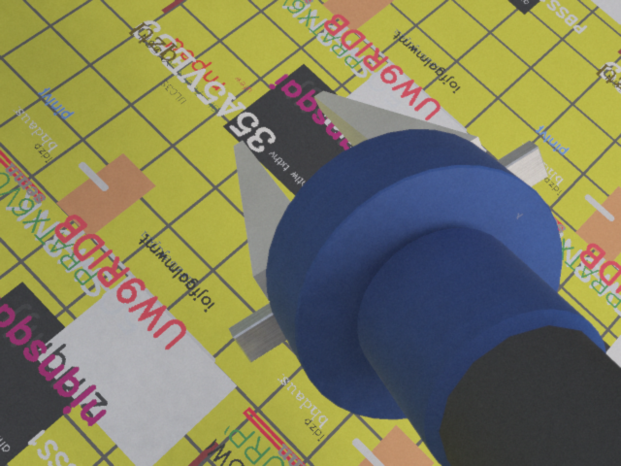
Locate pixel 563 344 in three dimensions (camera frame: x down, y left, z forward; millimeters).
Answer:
(25, -57, 199)

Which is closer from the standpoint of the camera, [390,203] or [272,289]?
[390,203]

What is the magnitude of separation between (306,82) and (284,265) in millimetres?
314

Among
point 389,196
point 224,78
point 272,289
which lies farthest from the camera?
point 224,78

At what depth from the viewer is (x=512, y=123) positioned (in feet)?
1.840

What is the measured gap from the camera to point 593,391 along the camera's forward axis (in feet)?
0.607

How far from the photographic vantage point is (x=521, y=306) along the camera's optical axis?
0.683 ft

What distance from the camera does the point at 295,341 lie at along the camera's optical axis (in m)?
0.246

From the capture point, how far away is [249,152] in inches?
14.01

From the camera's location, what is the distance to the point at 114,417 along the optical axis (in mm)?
447

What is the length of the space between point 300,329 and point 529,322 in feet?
0.217

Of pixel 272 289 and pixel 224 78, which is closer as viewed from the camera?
pixel 272 289

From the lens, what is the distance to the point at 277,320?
26.8 centimetres

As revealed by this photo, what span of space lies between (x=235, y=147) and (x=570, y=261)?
0.818 ft

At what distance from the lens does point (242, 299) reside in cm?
48.4

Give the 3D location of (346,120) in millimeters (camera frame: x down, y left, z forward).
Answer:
(-42, -14, 335)

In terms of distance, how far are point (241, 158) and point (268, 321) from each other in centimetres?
10.0

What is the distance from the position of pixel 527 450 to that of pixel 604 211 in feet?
1.291

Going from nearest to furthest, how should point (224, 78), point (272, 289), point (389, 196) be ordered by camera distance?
1. point (389, 196)
2. point (272, 289)
3. point (224, 78)

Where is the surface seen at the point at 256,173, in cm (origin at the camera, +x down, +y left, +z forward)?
(-2.2, 2.0, 33.6)

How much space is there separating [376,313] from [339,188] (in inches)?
1.40

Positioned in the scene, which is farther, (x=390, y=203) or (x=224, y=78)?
(x=224, y=78)

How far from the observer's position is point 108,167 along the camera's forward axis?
1.647ft
